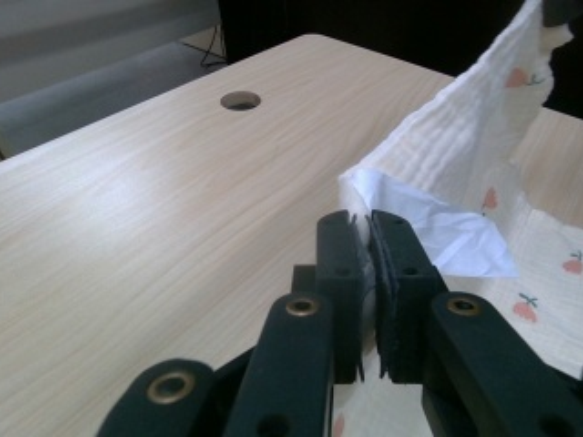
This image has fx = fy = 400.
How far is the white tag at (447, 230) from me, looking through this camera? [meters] 0.146 meters.
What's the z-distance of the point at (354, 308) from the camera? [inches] 3.0 inches.
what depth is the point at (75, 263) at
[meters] 0.312 meters.
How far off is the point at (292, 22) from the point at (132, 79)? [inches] 34.6 inches.
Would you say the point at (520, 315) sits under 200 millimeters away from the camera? No.
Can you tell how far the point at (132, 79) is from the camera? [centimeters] 182.9 centimeters.
